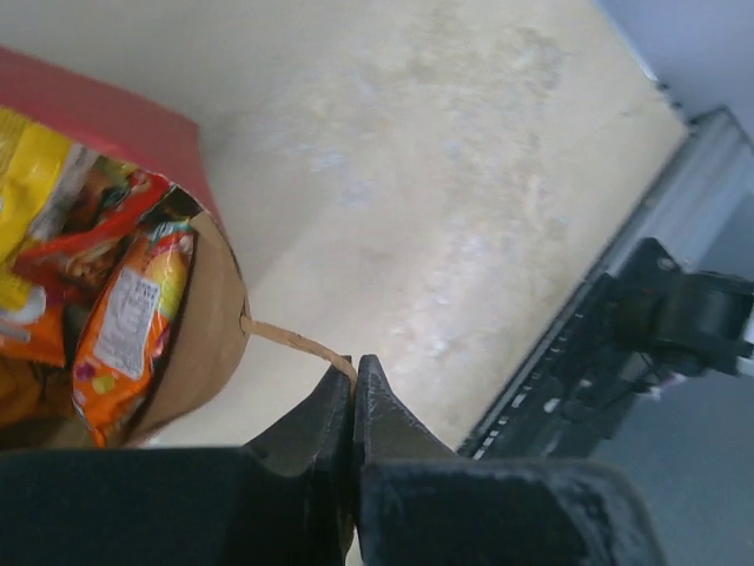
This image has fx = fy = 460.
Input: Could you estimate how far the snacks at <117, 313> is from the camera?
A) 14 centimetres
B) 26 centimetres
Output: B) 26 centimetres
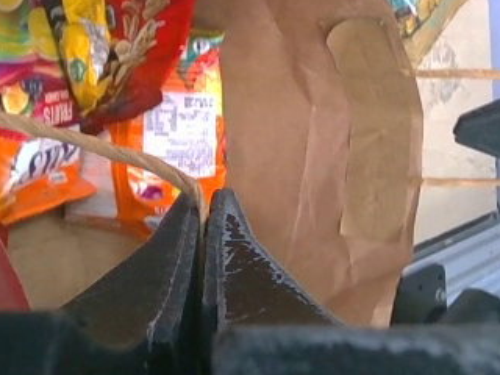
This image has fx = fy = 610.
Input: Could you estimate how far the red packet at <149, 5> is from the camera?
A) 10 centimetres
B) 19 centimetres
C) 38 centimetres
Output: C) 38 centimetres
